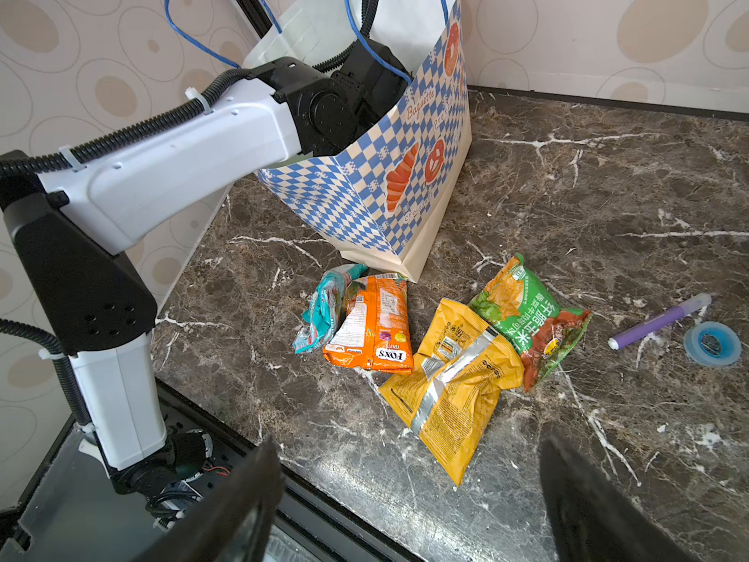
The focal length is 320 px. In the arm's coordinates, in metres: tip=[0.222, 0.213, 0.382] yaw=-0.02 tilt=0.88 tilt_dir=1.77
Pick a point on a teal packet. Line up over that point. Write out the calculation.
Teal packet: at (325, 306)
Going straight down, the gripper lands at: (479, 429)
Error right in the picture ≈ -0.185 m
Error up in the picture ≈ 0.137 m
Picture right, in the arm's axes = (cos(yaw), sin(yaw)) = (cos(-0.02), sin(-0.02)) = (1.000, -0.020)
Picture up, in the arm's axes = (-sin(yaw), cos(yaw)) = (0.020, 1.000)
Move = error right * picture right + error up * picture up = -0.185 * (1.000, -0.020) + 0.137 * (0.020, 1.000) = (-0.182, 0.141) m
Target = tip + move = (0.222, 0.213) + (-0.182, 0.141) = (0.040, 0.354) m
Distance to move = sqrt((-0.182)^2 + 0.141^2) = 0.230 m
Lined up to begin with (within 0.02 m)? 0.230 >= 0.02, so no
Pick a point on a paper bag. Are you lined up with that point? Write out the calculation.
Paper bag: at (377, 185)
Going straight down, the gripper lands at: (479, 429)
Error right in the picture ≈ -0.082 m
Error up in the picture ≈ 0.228 m
Picture right, in the arm's axes = (cos(yaw), sin(yaw)) = (cos(-0.02), sin(-0.02)) = (1.000, -0.020)
Picture up, in the arm's axes = (-sin(yaw), cos(yaw)) = (0.020, 1.000)
Move = error right * picture right + error up * picture up = -0.082 * (1.000, -0.020) + 0.228 * (0.020, 1.000) = (-0.077, 0.230) m
Target = tip + move = (0.222, 0.213) + (-0.077, 0.230) = (0.145, 0.443) m
Distance to move = sqrt((-0.077)^2 + 0.230^2) = 0.243 m
Lined up (within 0.02 m)? 0.243 >= 0.02, so no
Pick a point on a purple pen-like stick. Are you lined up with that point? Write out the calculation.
Purple pen-like stick: at (659, 321)
Going straight down, the gripper lands at: (479, 429)
Error right in the picture ≈ 0.235 m
Error up in the picture ≈ 0.119 m
Picture right, in the arm's axes = (cos(yaw), sin(yaw)) = (cos(-0.02), sin(-0.02)) = (1.000, -0.020)
Picture up, in the arm's axes = (-sin(yaw), cos(yaw)) = (0.020, 1.000)
Move = error right * picture right + error up * picture up = 0.235 * (1.000, -0.020) + 0.119 * (0.020, 1.000) = (0.237, 0.114) m
Target = tip + move = (0.222, 0.213) + (0.237, 0.114) = (0.459, 0.327) m
Distance to move = sqrt(0.237^2 + 0.114^2) = 0.263 m
Lined up (within 0.02 m)? 0.263 >= 0.02, so no
